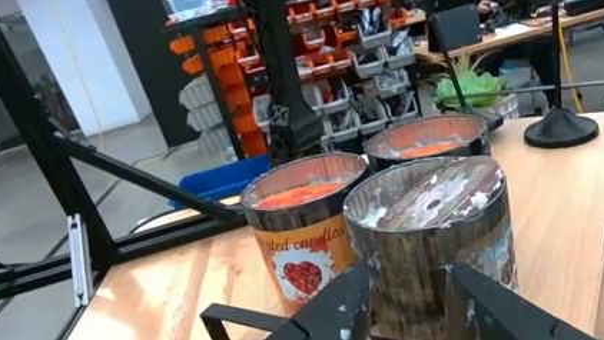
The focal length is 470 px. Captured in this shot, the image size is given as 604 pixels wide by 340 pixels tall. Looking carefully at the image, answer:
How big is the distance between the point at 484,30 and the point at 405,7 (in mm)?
442

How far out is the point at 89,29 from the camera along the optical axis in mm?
5194

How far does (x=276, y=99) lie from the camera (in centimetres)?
75.8

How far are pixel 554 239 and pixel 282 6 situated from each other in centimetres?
54.5

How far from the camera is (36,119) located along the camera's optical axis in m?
0.745

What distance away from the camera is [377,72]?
7.624 feet

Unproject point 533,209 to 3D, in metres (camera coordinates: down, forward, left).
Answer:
(0.030, 0.332, -0.178)

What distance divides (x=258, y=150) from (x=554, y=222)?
2.558m

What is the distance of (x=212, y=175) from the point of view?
2.697 metres

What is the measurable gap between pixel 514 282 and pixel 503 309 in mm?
151

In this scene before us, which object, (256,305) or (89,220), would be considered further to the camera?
(89,220)

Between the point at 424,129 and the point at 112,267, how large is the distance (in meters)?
0.687

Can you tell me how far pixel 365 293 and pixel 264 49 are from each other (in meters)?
0.674

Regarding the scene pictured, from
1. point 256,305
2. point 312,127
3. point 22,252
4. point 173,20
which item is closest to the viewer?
point 256,305

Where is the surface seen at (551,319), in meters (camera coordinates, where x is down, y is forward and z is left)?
(0.024, 0.068, -0.040)

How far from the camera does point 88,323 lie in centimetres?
67.2

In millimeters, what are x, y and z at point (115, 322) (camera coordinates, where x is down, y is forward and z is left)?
(210, 653, 253)

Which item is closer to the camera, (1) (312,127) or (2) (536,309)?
(2) (536,309)

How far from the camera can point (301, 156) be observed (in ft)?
2.578

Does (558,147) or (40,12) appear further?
(40,12)

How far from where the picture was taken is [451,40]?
2269 millimetres

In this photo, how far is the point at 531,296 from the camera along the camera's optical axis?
24.7cm

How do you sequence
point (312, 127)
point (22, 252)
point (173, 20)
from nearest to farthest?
point (312, 127) < point (173, 20) < point (22, 252)
